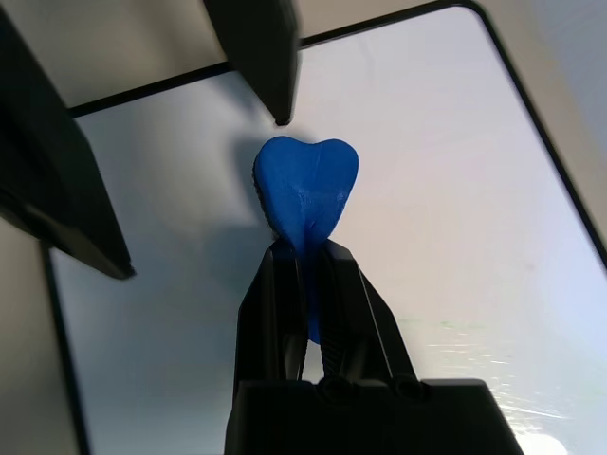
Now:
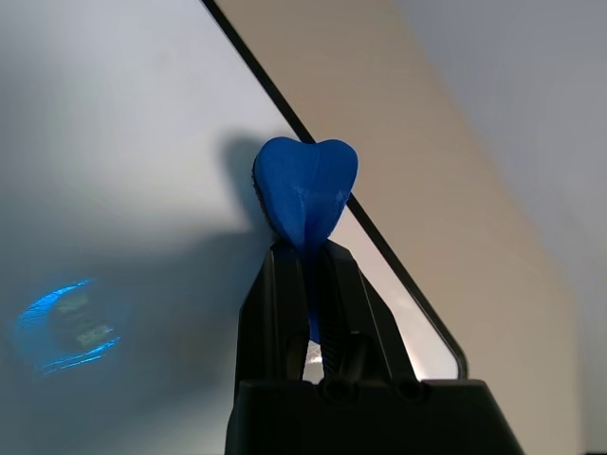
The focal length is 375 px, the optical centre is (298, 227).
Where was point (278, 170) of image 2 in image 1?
moved
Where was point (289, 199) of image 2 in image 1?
moved
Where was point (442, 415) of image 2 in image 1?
on the gripper
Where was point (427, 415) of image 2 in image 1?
on the gripper
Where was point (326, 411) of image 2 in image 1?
on the gripper
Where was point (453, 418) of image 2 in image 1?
on the gripper
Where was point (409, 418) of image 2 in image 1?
on the gripper
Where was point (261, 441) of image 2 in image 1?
on the gripper
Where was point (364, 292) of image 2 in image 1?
on the gripper
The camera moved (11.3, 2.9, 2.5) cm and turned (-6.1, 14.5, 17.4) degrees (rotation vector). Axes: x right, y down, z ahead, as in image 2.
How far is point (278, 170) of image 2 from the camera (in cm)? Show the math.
Match in image 1: it moved, so can't triangulate
Depth ~ 13.1 cm
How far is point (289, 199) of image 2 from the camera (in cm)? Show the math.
Match in image 1: it moved, so can't triangulate
Depth ~ 12.9 cm
